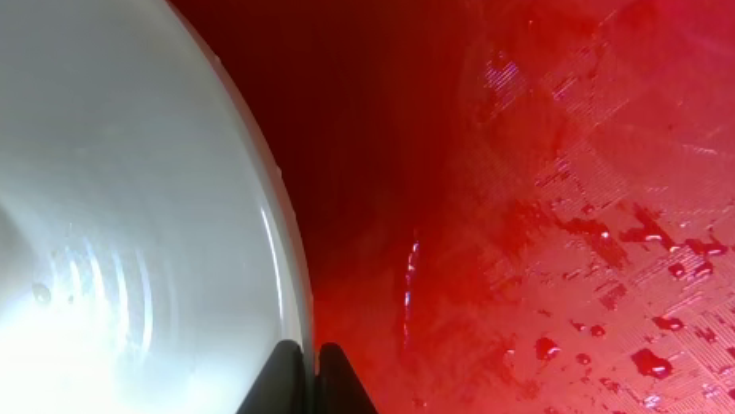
Checking: how far is the spot at pixel [447, 145] from my camera right now, in millimeters? Digits only.
Answer:
100
How much distance separates the camera from the spot at pixel [123, 370], in millimeters? Digits only.
Answer:
131
For this image, determine the depth of the spot at pixel [56, 91]. (Unit: millimeters) Digits only.
Answer:
110
What is the distance between the camera and the spot at pixel [330, 160], in millimeters? Digits only.
Answer:
106
The spot at pixel [556, 378] or the spot at pixel [683, 32]: which one is farther away from the camera?
Answer:
spot at pixel [556, 378]
How far into the scene is the spot at pixel [237, 212], counting from the camera, in millimeters? Digits only.
Answer:
108
